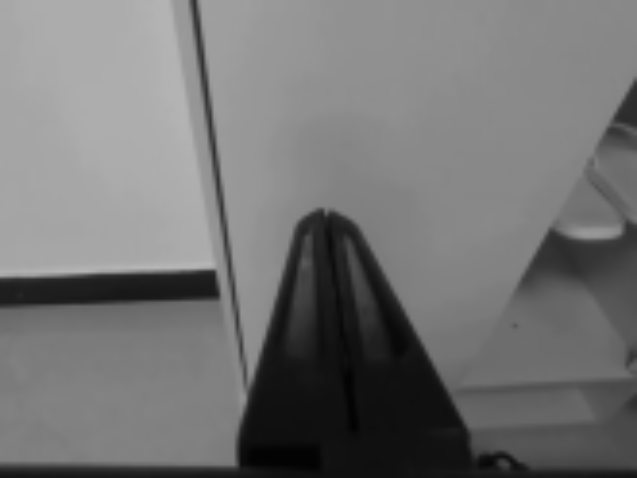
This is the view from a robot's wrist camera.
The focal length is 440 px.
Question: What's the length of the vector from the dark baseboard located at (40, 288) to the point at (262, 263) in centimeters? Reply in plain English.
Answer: They're about 54.1 cm apart.

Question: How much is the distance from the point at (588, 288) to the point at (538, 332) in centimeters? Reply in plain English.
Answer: ~11.5 cm

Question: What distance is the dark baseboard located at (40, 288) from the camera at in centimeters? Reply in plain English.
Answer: Estimated at 65.5 cm.

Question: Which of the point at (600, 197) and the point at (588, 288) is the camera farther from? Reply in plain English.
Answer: the point at (588, 288)

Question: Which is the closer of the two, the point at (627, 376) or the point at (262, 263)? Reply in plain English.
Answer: Should be the point at (262, 263).

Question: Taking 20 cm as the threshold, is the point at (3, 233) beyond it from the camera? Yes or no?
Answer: Yes

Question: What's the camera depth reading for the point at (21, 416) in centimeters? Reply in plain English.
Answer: Depth: 56.6 cm.

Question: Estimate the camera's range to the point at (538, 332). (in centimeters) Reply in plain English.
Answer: It's about 55.3 cm away.

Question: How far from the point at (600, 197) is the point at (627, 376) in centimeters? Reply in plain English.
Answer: Around 24.4 cm.

